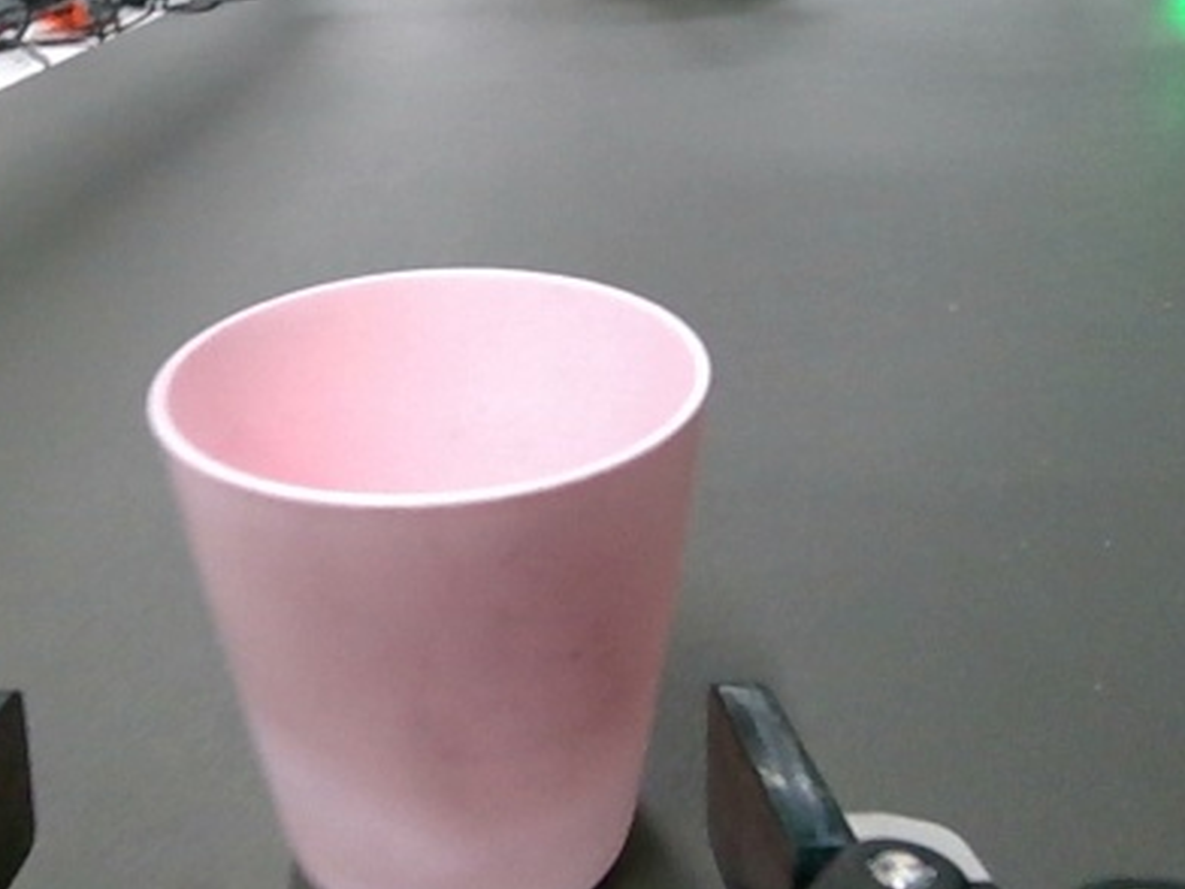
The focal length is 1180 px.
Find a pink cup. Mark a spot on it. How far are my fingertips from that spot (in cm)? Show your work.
Where the fingertips would meet: pixel (377, 770), depth ~ 16.4 cm
Pink cup: pixel (430, 467), depth ~ 20.0 cm
Ahead = object depth - fingertip depth = 20.0 - 16.4 = 3.6 cm
Right of the fingertips ~ 0.7 cm
Down from the fingertips ~ -3.8 cm
Straight-line distance = sqrt(ahead**2 + right**2 + down**2) = sqrt(3.6**2 + 0.7**2 + (-3.8)**2) = 5.3 cm
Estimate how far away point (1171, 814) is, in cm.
18.3
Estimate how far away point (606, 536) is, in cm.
13.8
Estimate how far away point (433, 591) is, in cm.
13.5
